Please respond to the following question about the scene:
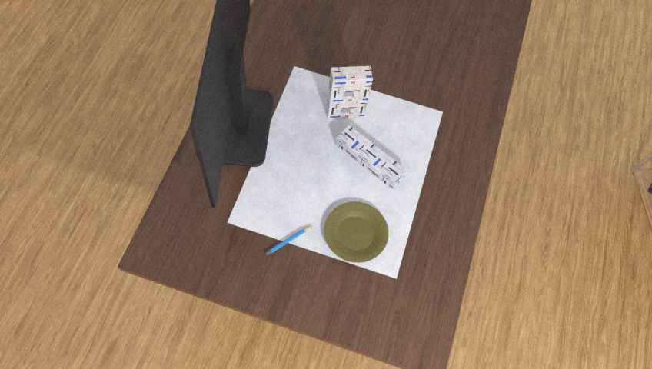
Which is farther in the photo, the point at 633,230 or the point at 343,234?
the point at 633,230

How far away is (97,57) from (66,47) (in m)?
0.14

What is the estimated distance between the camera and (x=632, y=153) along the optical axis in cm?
240.3

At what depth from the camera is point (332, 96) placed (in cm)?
143.2

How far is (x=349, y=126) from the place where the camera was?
4.848 ft

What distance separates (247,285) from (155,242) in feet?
0.78

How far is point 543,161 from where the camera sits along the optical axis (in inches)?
92.81

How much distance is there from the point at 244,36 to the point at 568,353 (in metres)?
1.52

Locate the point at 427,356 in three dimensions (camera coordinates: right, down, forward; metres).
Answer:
(0.220, 0.374, 1.287)

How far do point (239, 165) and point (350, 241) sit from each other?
0.33 m

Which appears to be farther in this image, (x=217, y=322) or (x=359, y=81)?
(x=217, y=322)

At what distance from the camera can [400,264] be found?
4.503 feet

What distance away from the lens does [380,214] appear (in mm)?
1407

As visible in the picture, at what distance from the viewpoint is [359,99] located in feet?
4.78

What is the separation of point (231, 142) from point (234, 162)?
56mm

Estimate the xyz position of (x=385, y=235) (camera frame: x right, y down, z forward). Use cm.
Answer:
(14.0, 12.0, 138.5)

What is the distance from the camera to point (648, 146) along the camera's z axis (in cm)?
242.2

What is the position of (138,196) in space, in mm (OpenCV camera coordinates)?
(-690, 44, 2177)

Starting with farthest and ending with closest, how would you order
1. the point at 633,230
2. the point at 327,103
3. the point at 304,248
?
the point at 633,230 → the point at 327,103 → the point at 304,248

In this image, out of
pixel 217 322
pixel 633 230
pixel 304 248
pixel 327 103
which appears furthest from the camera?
pixel 633 230

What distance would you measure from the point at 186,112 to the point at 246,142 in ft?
3.15

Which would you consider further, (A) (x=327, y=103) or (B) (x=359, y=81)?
(A) (x=327, y=103)

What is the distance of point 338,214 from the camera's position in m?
1.40
